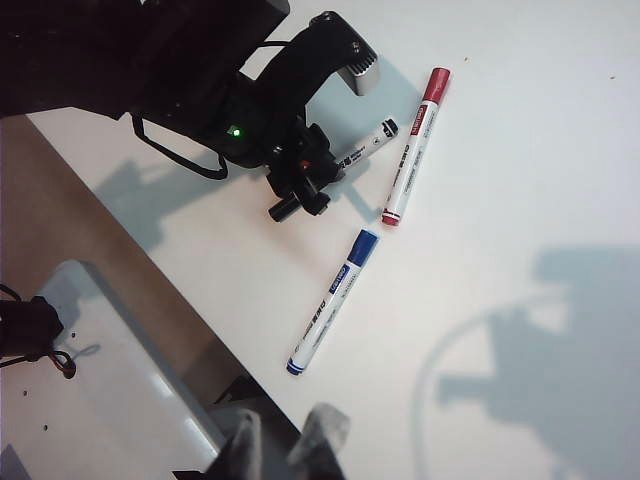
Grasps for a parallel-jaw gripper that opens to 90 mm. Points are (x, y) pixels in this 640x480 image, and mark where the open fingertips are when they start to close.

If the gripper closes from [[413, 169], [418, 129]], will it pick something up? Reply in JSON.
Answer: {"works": false, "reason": "too_narrow"}

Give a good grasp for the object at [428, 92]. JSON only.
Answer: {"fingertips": [[396, 144], [436, 153]]}

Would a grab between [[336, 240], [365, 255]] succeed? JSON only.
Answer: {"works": false, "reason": "finger_hits_object"}

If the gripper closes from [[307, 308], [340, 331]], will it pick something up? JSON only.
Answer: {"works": true}

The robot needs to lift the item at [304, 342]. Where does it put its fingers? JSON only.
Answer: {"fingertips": [[317, 292], [349, 313]]}

